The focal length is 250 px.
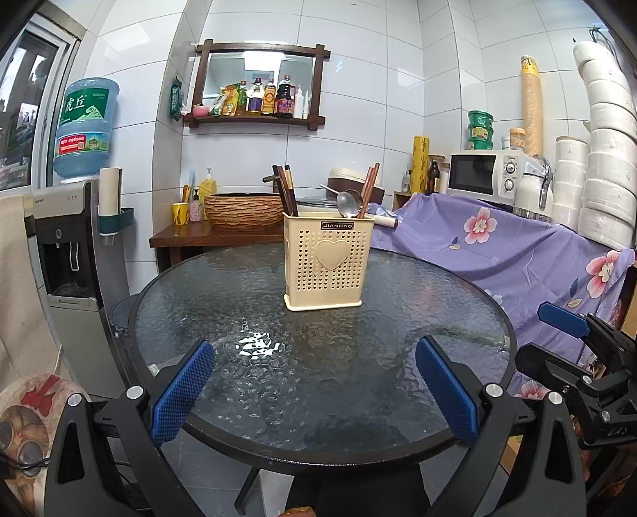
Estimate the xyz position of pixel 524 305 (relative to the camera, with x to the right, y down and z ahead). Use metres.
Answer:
(0.635, 0.137, 0.573)

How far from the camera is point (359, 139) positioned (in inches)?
54.34

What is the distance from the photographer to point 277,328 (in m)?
0.364

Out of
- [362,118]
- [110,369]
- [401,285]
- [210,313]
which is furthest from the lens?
[362,118]

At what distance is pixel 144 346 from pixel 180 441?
2.509 ft

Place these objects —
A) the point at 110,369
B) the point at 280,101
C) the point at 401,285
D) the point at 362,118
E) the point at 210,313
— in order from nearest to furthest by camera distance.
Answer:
1. the point at 210,313
2. the point at 401,285
3. the point at 110,369
4. the point at 280,101
5. the point at 362,118

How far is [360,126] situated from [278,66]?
0.622m

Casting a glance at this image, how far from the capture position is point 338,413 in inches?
8.58

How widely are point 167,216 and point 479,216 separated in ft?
4.579

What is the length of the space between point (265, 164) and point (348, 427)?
1.339 metres

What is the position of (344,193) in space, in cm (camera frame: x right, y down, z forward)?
(4.6, -11.3, 42.4)

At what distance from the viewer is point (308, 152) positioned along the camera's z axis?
1.340 metres

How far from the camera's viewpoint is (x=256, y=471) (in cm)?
59.0

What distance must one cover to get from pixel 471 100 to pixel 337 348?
156.7cm

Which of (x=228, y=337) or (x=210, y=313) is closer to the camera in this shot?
(x=228, y=337)

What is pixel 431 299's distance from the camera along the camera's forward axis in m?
0.492

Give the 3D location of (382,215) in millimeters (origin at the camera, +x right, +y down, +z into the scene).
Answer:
(266, -182, 1018)

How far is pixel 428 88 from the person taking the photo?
130.3 cm

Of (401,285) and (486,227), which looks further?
(486,227)

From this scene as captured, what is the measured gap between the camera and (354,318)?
1.339 feet

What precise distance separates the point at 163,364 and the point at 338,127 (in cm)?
144.3

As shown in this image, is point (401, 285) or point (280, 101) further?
point (280, 101)

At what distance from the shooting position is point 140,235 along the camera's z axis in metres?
0.872
